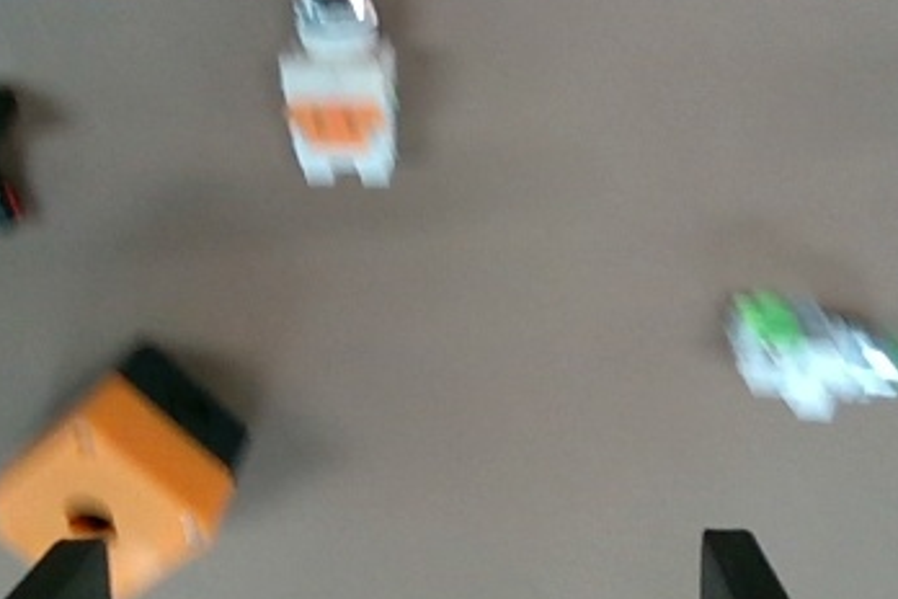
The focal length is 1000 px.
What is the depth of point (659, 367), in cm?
43.8
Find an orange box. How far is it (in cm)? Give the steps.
Pixel: (138, 466)
Edges: (61, 420), (189, 559)
Apparent size = √((189 − 61)² + (559 − 420)²) = 189 px
Physical size ≈ 7.8 cm
Depth = focal length × physical size ÷ apparent size = 1000 × 7.8 ÷ 189 = 41.3 cm
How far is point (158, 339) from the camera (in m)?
0.449
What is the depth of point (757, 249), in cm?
41.0
